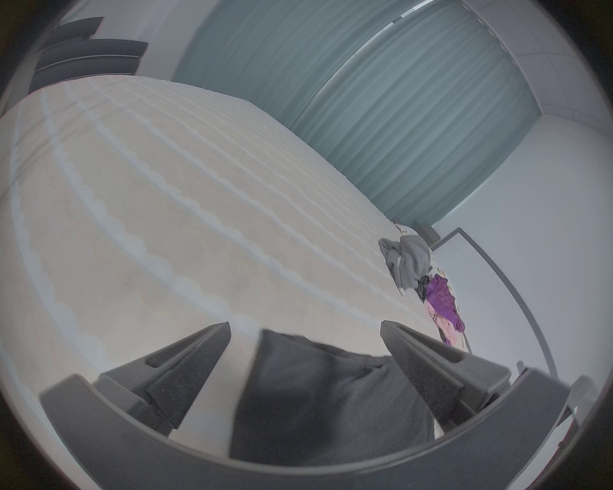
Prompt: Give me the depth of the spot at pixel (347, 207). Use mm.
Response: roughly 555 mm

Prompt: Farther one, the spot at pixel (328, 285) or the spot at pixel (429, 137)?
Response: the spot at pixel (429, 137)

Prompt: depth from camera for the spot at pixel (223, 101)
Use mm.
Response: roughly 519 mm

